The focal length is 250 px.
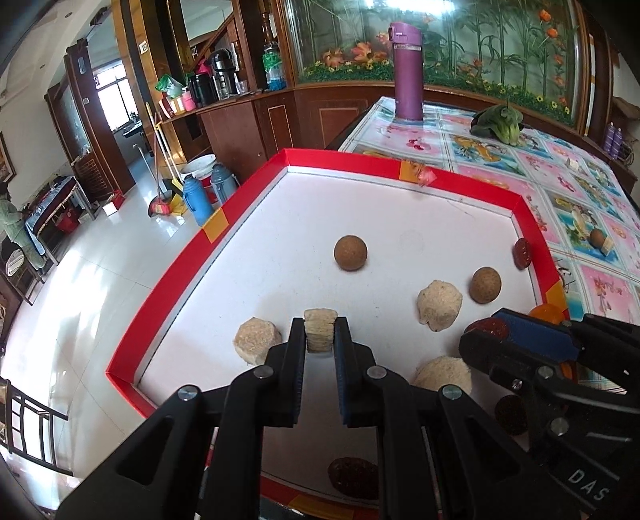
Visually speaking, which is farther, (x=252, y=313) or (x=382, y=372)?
(x=252, y=313)

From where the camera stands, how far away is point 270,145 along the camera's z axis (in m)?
1.348

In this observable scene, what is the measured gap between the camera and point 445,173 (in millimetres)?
202

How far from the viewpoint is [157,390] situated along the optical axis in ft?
0.373

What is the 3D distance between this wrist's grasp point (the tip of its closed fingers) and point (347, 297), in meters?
0.031

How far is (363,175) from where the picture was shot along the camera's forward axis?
235 millimetres

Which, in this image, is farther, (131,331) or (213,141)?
(213,141)

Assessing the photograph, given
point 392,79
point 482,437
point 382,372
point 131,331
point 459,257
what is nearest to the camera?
point 482,437

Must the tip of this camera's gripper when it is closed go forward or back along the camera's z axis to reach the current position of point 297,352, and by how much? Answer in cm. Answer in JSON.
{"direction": "back", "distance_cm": 4.0}

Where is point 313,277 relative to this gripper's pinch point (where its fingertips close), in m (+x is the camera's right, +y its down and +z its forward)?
(-0.002, -0.025, 0.032)

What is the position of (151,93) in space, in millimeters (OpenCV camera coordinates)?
(-1235, -1263, 1179)

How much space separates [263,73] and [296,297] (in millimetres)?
1526

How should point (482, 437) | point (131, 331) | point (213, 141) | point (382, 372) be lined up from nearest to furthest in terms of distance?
point (482, 437) → point (382, 372) → point (131, 331) → point (213, 141)

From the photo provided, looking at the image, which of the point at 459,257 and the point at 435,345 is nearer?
the point at 435,345

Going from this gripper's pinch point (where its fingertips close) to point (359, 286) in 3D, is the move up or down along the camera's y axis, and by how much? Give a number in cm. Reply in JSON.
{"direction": "up", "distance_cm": 2.0}

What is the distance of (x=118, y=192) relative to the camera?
7.443 feet

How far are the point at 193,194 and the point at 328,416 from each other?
62.27 inches

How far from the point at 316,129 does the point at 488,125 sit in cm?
116.6

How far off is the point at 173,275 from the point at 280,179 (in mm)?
154

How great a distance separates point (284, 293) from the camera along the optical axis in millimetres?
156

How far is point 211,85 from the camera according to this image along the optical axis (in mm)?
1150

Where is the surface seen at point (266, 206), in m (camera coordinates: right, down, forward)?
(-0.047, -0.053, 0.220)

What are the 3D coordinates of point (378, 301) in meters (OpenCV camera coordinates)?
(0.037, 0.023, 0.146)

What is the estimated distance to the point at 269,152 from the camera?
1375 millimetres

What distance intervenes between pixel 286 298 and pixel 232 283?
0.138 feet

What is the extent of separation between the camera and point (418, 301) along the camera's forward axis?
0.132 m

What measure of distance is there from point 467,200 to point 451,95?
1.163m
